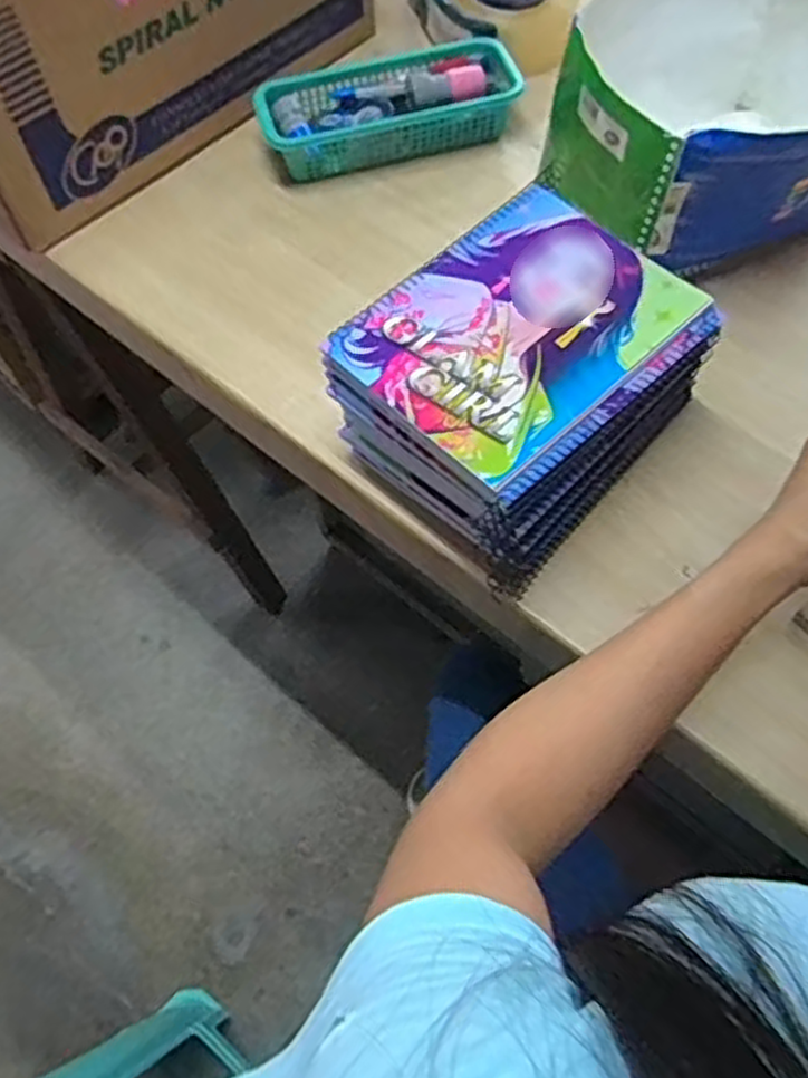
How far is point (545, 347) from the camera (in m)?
0.499
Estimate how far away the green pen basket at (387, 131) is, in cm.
74.0
